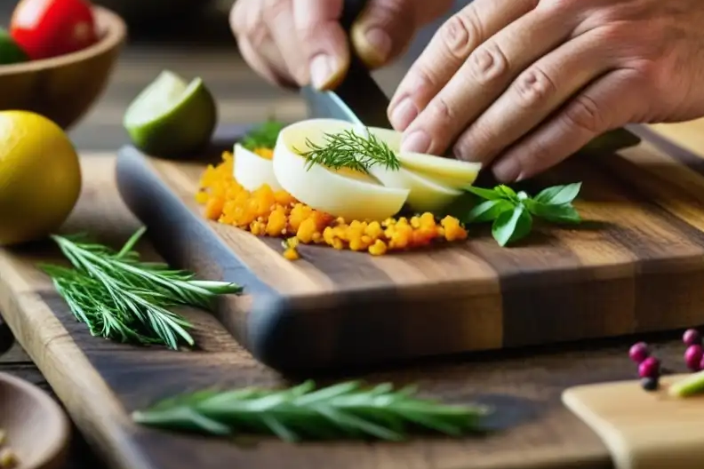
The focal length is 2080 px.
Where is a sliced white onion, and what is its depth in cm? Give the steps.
Location: (331, 181)
Edges: (277, 141), (390, 216)
Span in the image = sqrt((390 - 277)^2 + (216 - 141)^2) = 136 px
Physical span: about 5.9 cm
Distance from the camera = focal length * physical span / span in the image = 2080 * 5.9 / 136 = 90.2 cm
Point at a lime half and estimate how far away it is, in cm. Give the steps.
Location: (172, 116)
Edges: (126, 131), (215, 105)
Span in the image = sqrt((215 - 126)^2 + (131 - 105)^2) = 93 px
Physical span: about 4.6 cm
Distance from the camera = focal length * physical span / span in the image = 2080 * 4.6 / 93 = 102.9 cm
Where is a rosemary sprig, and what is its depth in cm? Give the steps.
Location: (310, 413)
Edges: (133, 413), (485, 413)
Span in the image = 485 - 133 = 352 px
Physical span: about 13.1 cm
Distance from the camera = focal length * physical span / span in the image = 2080 * 13.1 / 352 = 77.4 cm
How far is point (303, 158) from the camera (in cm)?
91.7
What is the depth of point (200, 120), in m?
1.042
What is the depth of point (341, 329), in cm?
83.3
